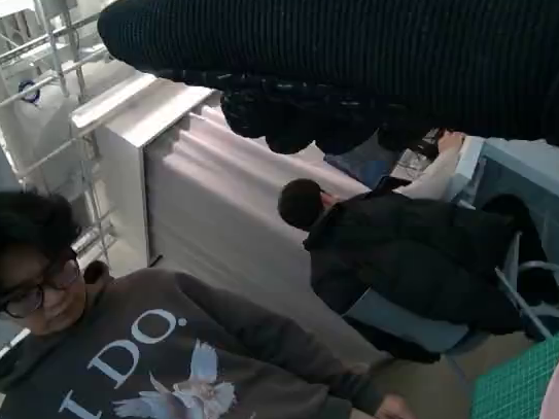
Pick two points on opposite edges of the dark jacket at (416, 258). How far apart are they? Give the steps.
Actual span ≈ 58.3 cm
Endpoints: (304, 245), (493, 267)
Apparent span = sqrt((493 - 304)^2 + (267 - 245)^2) = 190 px
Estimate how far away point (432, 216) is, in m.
1.16
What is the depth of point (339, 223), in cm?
131.1
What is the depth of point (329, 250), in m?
1.34
